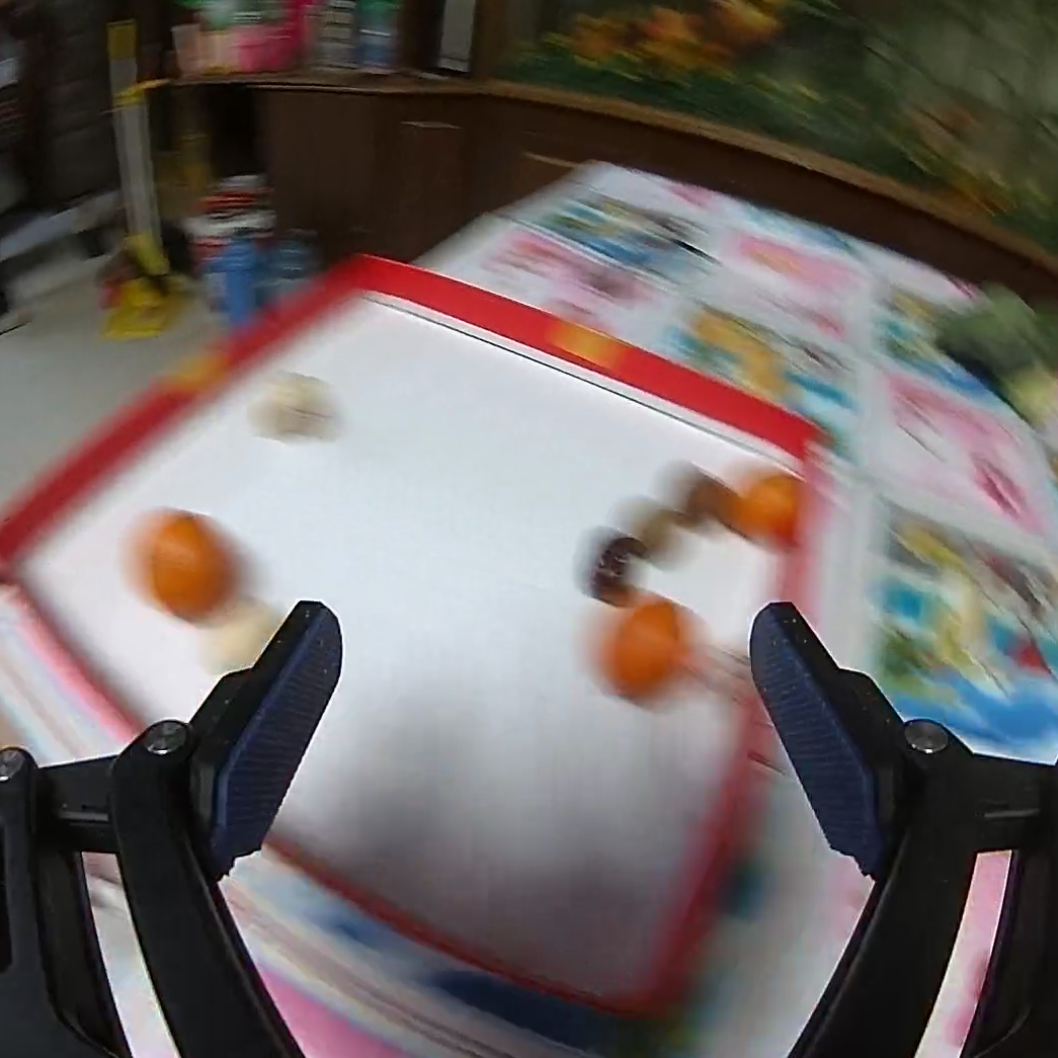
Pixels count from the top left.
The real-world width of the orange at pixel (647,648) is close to 3.1 cm.
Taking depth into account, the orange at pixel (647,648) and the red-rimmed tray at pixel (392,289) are 24.9 cm apart.
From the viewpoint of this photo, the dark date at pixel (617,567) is 22.2 cm away.
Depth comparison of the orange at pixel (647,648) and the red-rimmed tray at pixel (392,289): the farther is the red-rimmed tray.
